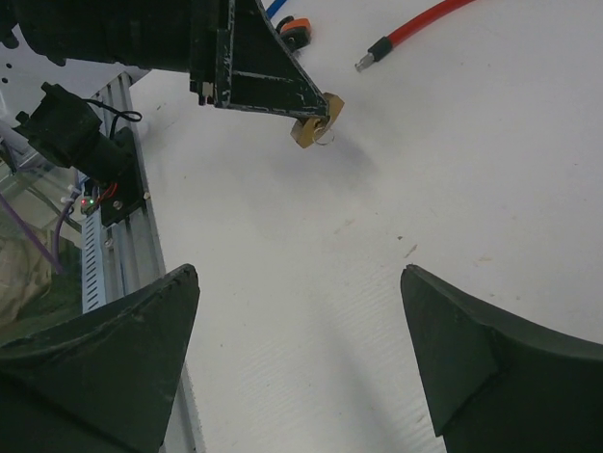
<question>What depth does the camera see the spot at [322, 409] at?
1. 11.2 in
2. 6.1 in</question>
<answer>1. 11.2 in</answer>
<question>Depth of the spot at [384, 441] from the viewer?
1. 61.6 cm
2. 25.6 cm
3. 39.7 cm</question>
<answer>2. 25.6 cm</answer>
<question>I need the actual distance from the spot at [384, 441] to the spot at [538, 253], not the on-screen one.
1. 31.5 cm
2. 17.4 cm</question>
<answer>2. 17.4 cm</answer>
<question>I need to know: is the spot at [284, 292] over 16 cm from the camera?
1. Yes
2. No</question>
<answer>1. Yes</answer>
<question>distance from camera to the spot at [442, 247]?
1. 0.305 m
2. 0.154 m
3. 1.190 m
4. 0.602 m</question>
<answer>1. 0.305 m</answer>
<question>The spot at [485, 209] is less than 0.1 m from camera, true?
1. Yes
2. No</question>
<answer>2. No</answer>
